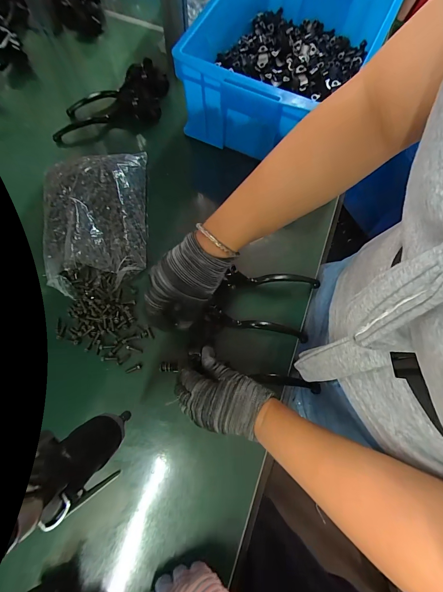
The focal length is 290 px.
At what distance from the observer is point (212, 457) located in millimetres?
452

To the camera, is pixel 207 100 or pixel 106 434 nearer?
pixel 106 434

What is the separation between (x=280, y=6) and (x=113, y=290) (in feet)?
2.421

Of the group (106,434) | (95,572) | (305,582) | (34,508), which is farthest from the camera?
(305,582)

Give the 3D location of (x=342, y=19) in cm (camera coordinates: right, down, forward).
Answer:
(27.2, -62.1, 65.3)

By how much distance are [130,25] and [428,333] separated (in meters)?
0.904

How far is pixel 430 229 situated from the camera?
16.0cm

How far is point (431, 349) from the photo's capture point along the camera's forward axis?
150mm

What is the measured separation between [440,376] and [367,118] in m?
0.254

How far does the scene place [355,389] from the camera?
301 millimetres

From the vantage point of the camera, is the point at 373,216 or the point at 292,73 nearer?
the point at 292,73

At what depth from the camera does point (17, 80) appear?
655 millimetres

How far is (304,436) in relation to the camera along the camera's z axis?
312 mm

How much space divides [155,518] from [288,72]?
763 millimetres

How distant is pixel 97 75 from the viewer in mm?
690

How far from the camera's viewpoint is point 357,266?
0.328 metres

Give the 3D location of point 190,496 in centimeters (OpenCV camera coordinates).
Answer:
(-4.6, 29.7, 43.2)

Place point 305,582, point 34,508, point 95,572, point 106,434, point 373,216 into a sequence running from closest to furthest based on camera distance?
point 34,508 < point 106,434 < point 95,572 < point 305,582 < point 373,216

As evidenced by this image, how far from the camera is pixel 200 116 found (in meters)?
0.567

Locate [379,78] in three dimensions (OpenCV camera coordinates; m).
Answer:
(0.144, -0.198, 0.265)

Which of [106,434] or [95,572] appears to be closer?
[106,434]

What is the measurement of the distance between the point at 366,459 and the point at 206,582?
0.259 metres

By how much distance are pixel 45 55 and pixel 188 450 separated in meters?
0.887
